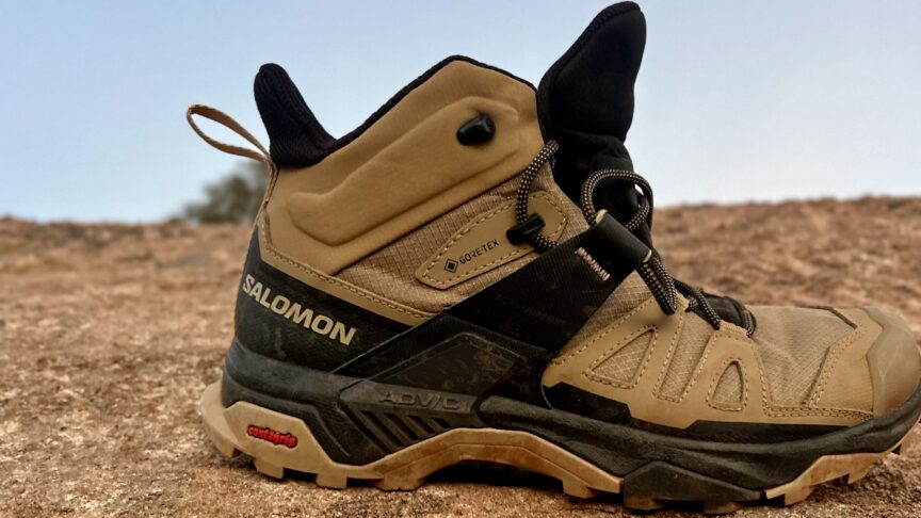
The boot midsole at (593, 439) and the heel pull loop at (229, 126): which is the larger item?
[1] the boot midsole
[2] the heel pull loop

1

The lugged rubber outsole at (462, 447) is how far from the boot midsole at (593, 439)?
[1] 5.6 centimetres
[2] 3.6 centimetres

1

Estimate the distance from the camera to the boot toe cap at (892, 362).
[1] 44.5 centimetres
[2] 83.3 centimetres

1

